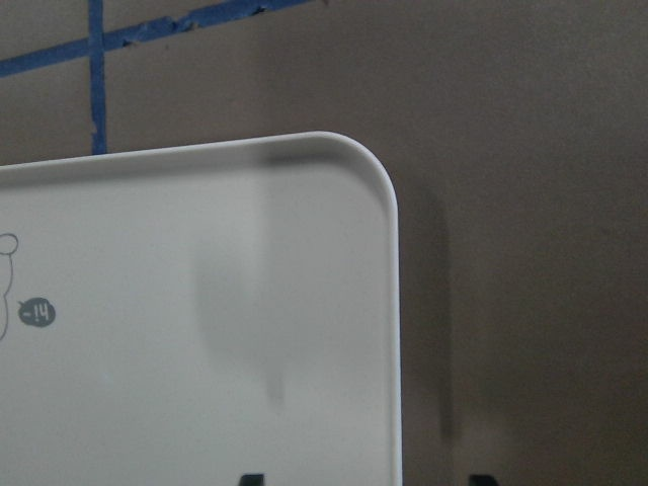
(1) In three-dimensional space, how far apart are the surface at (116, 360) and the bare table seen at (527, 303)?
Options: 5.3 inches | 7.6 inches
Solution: 7.6 inches
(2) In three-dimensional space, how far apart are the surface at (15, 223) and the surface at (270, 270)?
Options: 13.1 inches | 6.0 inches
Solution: 6.0 inches
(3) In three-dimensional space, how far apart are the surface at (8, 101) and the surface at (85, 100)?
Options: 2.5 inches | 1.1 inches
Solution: 2.5 inches
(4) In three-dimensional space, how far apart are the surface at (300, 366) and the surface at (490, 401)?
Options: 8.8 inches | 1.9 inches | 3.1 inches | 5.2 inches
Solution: 3.1 inches
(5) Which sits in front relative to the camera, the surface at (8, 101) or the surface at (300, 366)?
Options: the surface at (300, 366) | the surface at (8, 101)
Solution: the surface at (300, 366)
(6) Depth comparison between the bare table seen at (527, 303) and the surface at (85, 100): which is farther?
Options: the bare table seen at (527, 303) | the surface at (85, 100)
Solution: the surface at (85, 100)
